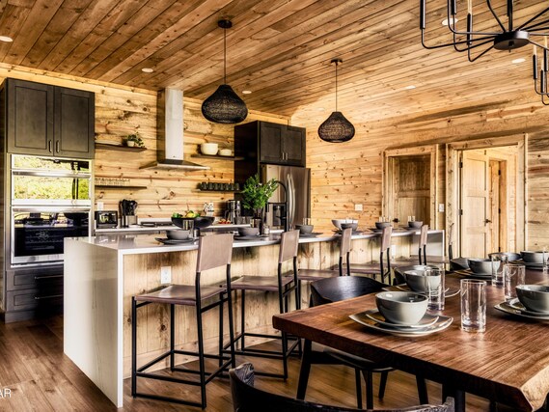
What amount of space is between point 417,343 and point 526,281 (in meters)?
1.26

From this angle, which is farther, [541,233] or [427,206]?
[427,206]

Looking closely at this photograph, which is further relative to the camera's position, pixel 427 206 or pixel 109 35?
pixel 427 206

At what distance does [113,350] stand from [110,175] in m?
3.51

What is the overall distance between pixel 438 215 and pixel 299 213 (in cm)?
212

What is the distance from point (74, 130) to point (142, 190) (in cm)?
132

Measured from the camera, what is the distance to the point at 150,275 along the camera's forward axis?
2913 mm

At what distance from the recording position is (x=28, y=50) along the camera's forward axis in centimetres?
436

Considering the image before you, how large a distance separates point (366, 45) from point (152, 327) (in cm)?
315

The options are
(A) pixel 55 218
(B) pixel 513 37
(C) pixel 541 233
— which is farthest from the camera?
(C) pixel 541 233

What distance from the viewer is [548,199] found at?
534 centimetres

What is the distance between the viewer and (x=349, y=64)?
4.68 meters

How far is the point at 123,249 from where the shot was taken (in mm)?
2425

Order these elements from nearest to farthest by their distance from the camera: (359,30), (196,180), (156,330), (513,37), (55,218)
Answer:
(513,37) < (156,330) < (359,30) < (55,218) < (196,180)

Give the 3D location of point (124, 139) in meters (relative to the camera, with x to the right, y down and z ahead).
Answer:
(-1.96, -0.87, 5.66)

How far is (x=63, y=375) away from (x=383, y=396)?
2.08 metres

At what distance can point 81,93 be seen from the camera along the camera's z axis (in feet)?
15.8

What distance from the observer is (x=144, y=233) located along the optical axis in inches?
204

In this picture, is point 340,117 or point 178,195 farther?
point 178,195

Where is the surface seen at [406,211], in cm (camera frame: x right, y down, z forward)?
(213, 9, 693)

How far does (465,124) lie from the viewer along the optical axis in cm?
608

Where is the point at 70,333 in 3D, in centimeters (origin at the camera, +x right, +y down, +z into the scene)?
(-149, 93, 316)

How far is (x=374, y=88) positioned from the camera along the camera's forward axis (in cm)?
558
